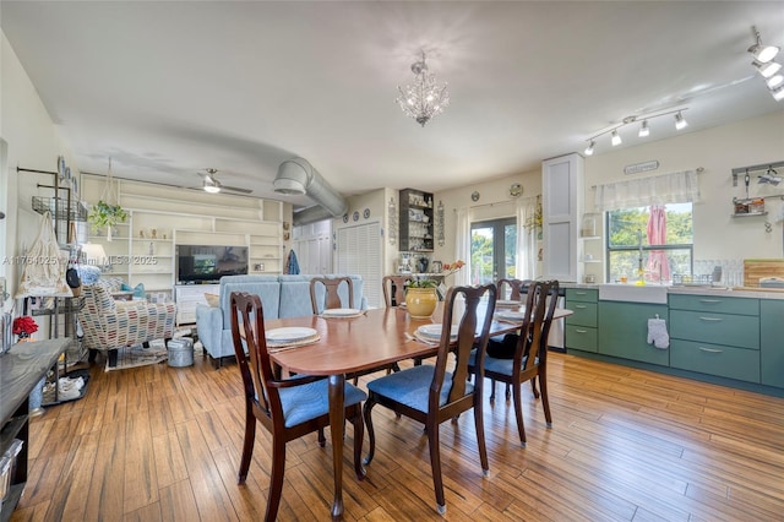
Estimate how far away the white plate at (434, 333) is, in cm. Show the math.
Edge pixels: (415, 332), (458, 332)
Actual size ≈ 21.8 cm
Size in pixels = 458 − 415 = 43 px
Focal length ≈ 310 px
Depth = focal length × actual size ÷ size in pixels = 310 × 21.8 ÷ 43 = 157.2 cm
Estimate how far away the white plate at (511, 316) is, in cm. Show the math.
Edge pixels: (495, 315), (524, 316)
Actual size ≈ 20.1 cm
Size in pixels = √((524 − 495)² + (316 − 315)²) = 29 px
Depth = focal length × actual size ÷ size in pixels = 310 × 20.1 ÷ 29 = 214.9 cm
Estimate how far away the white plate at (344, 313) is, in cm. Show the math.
Edge pixels: (321, 313), (363, 313)
Actual size ≈ 31.0 cm
Size in pixels = 363 − 321 = 42 px
Depth = focal length × actual size ÷ size in pixels = 310 × 31.0 ÷ 42 = 228.8 cm
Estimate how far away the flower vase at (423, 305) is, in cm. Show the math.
Edge pixels: (405, 302), (437, 302)
Actual size ≈ 21.8 cm
Size in pixels = 437 − 405 = 32 px
Depth = focal length × actual size ÷ size in pixels = 310 × 21.8 ÷ 32 = 211.2 cm
